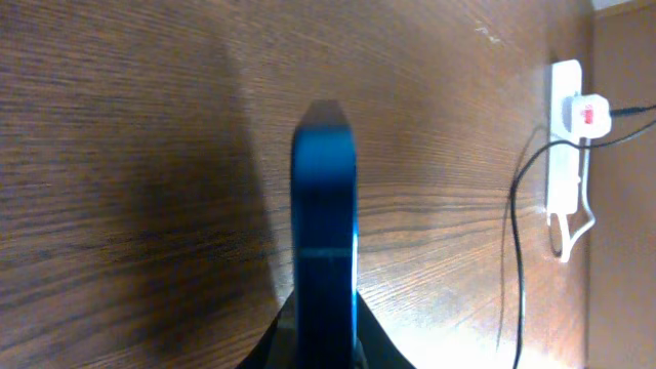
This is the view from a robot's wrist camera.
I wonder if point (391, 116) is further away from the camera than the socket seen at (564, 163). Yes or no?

no

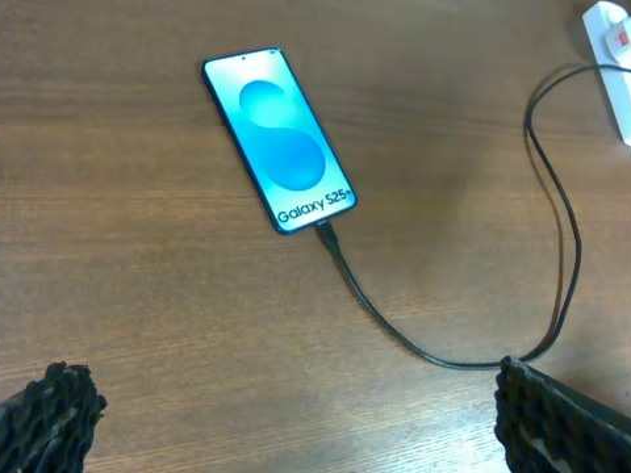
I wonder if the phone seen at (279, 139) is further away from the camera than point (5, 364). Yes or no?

yes

